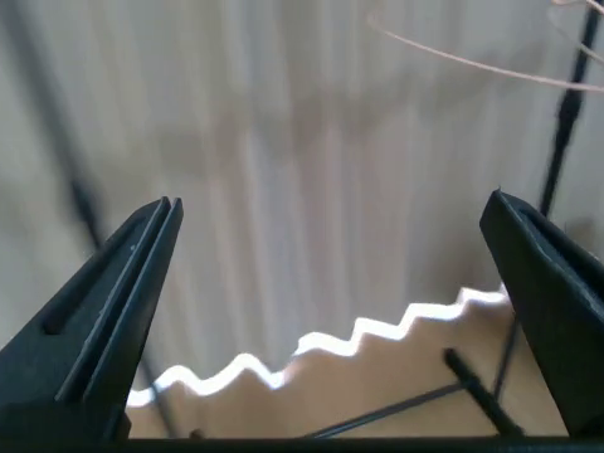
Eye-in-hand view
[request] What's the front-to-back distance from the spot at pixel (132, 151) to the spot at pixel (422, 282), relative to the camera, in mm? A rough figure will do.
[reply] 474mm
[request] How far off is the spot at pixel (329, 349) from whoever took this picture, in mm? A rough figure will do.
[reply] 1299mm
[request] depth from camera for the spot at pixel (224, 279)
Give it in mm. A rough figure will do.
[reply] 1083mm
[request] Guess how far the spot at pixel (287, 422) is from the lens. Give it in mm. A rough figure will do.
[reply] 1096mm
